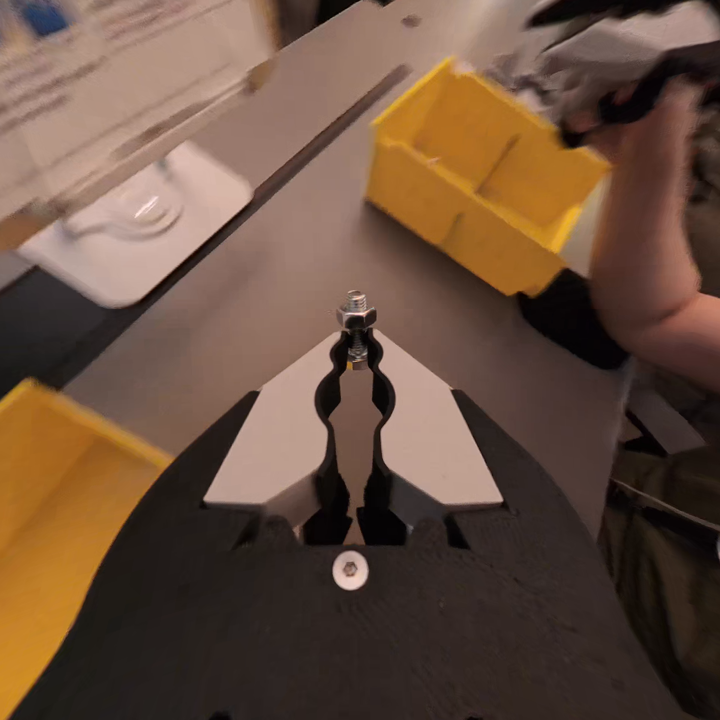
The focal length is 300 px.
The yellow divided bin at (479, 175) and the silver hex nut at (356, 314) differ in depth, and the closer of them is the silver hex nut.
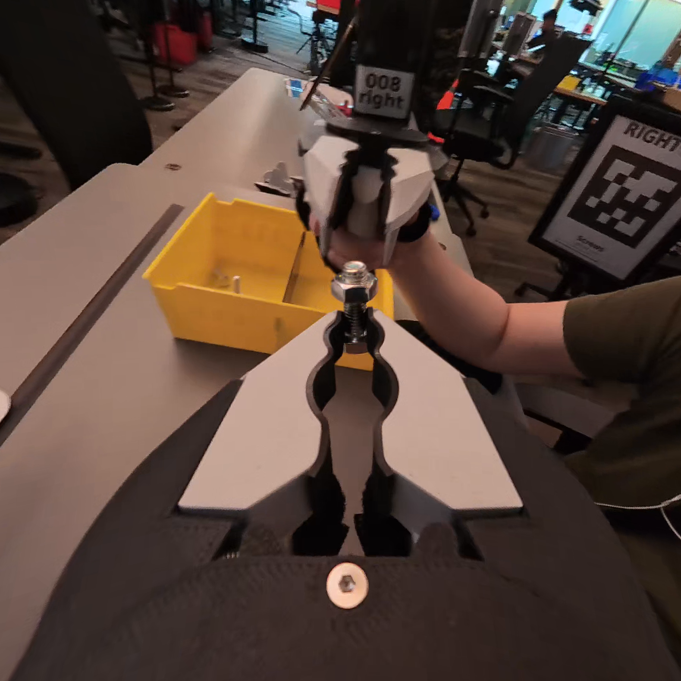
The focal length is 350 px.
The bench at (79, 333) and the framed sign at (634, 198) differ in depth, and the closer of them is the bench.
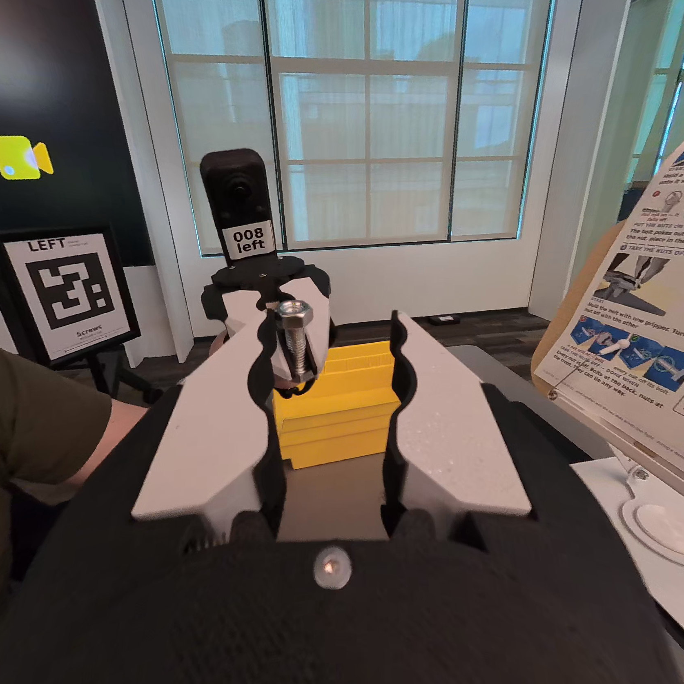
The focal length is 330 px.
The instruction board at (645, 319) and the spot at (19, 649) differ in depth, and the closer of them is the spot at (19, 649).
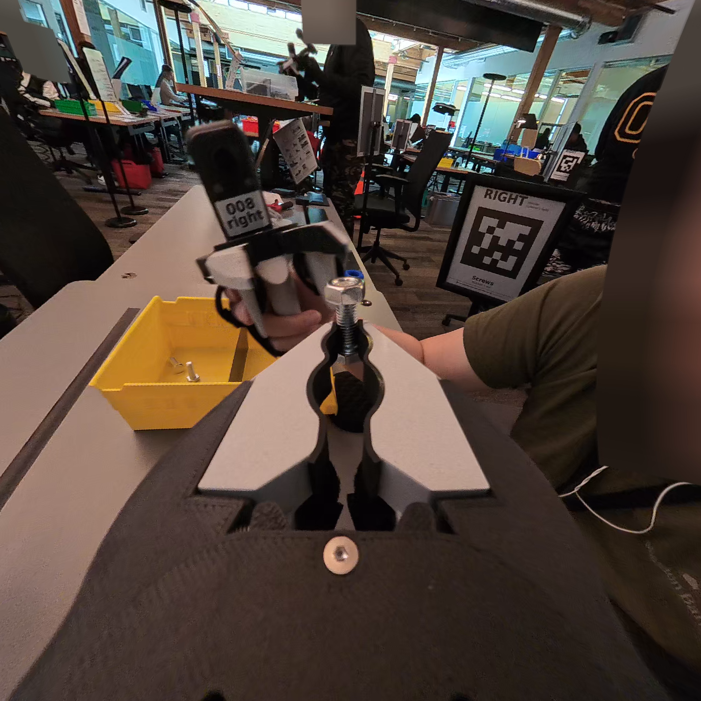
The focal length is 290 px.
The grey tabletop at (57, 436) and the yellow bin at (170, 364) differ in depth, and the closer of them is the grey tabletop.
